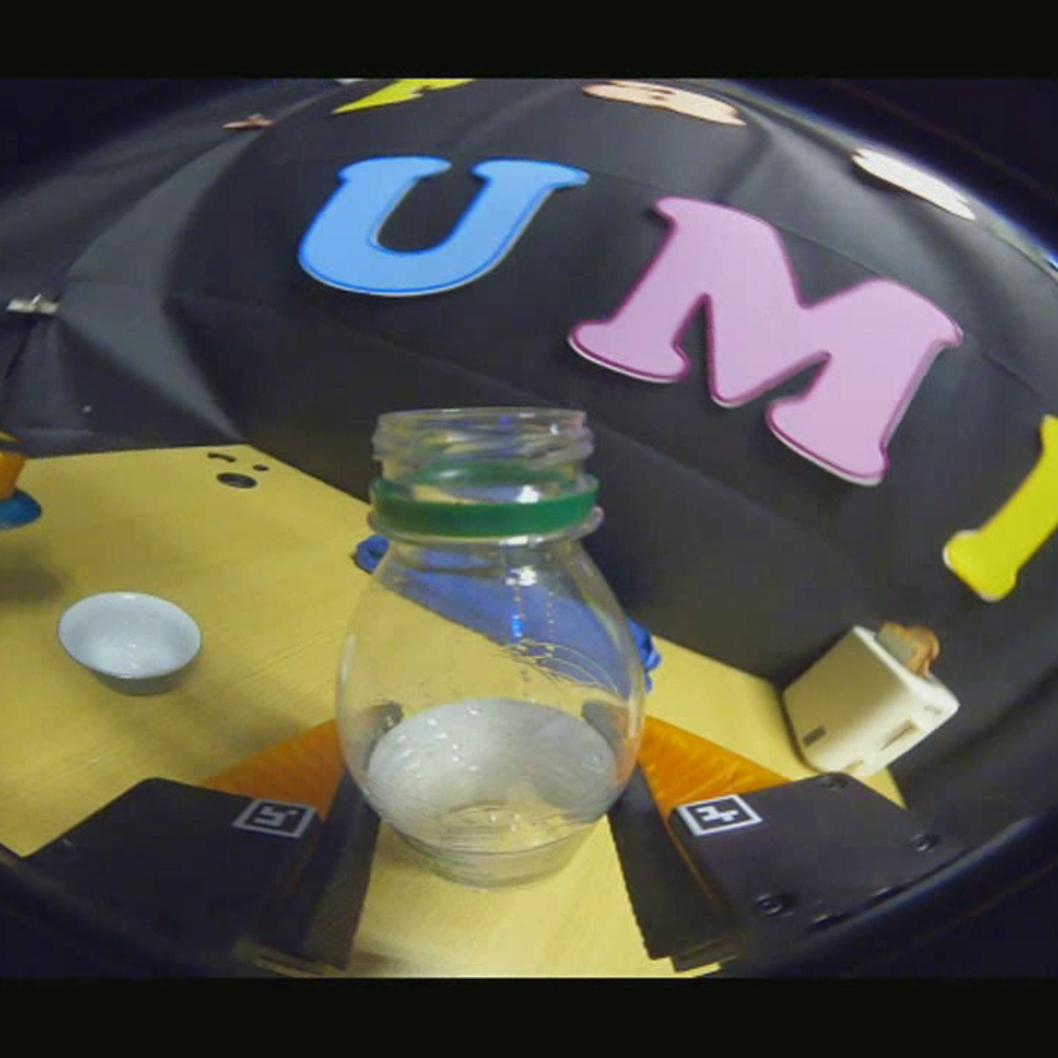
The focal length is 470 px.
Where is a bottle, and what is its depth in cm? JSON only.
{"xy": [491, 673], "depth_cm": 7.9}
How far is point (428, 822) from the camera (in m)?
0.081
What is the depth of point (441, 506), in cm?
7.5
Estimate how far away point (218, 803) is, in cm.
6.9
